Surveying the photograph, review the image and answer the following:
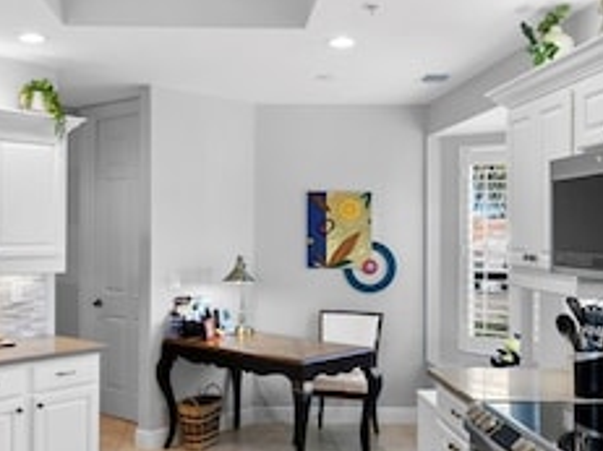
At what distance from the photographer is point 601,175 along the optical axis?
255 centimetres

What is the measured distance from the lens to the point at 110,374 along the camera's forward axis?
5.70 metres

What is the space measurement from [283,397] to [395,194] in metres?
1.83

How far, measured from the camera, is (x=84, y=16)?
3.56m

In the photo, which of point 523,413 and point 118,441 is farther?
point 118,441

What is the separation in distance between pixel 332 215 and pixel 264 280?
745 mm

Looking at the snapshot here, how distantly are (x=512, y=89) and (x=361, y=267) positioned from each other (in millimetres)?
2737

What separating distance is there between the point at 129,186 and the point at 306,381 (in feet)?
6.38

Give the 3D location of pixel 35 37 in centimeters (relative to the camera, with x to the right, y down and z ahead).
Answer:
(-139, -98, 376)

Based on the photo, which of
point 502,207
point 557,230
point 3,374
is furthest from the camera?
point 502,207

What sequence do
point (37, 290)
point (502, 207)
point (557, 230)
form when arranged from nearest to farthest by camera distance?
point (557, 230) < point (37, 290) < point (502, 207)

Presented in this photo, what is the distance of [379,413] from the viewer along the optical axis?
5915 mm

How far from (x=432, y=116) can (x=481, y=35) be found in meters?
2.01

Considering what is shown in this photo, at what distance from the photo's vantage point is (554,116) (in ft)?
10.2

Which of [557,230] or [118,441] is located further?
[118,441]

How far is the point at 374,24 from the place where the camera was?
3.62m

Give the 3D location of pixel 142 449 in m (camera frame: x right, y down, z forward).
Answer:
(-1.10, 1.53, 5.04)

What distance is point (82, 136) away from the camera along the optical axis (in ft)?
18.6

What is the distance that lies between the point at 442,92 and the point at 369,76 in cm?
88

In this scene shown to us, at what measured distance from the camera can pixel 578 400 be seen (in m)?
2.96

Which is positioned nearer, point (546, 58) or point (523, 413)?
point (523, 413)

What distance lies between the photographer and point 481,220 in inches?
231

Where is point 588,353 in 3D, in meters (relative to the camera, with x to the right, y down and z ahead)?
(1.11, 0.50, 3.01)
